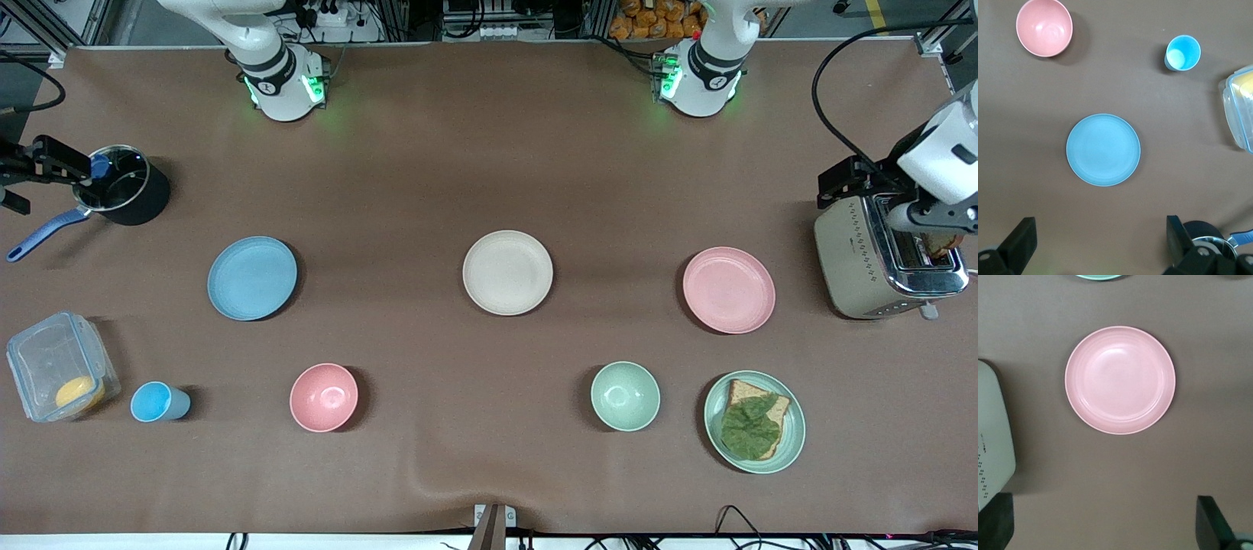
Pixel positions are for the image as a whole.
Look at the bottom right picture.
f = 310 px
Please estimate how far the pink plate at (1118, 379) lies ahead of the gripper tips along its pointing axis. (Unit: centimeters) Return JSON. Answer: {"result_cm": 41.9}
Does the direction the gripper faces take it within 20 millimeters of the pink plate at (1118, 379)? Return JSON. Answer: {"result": false}
